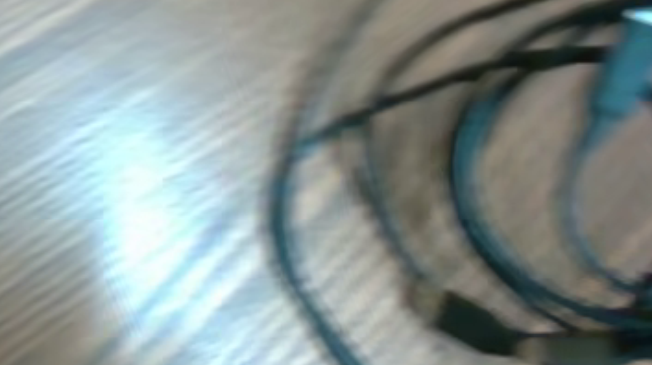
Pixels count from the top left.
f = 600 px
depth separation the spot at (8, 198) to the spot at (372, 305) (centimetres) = 4.9
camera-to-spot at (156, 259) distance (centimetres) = 21.6
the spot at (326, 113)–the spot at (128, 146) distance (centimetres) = 8.2
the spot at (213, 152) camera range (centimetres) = 23.1
